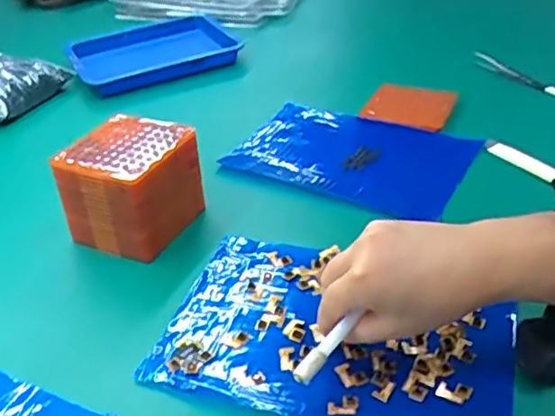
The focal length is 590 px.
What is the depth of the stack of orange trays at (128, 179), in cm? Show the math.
Opposite edges: (57, 187), (203, 187)
Physical size ~ 12.3 cm
Size in the image = 203 - 57 = 146 px
Depth = focal length * physical size / size in the image = 590 * 12.3 / 146 = 49.7 cm
